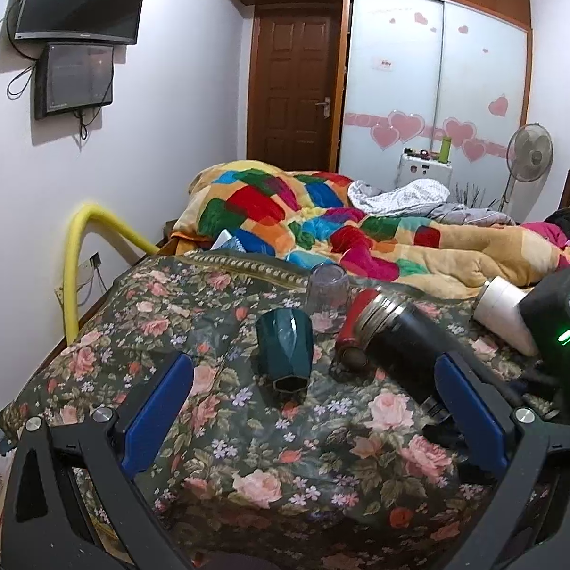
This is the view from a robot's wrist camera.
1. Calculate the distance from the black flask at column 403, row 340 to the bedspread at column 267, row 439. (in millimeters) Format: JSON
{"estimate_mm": 191}
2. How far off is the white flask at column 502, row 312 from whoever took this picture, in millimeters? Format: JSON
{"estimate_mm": 378}
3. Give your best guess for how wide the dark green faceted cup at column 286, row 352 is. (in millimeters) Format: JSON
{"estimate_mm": 66}
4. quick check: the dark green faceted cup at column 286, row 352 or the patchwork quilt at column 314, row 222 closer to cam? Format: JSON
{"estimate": "dark green faceted cup"}
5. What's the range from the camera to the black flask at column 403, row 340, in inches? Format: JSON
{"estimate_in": 8.0}
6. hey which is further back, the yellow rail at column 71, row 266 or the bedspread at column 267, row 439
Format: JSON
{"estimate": "yellow rail"}
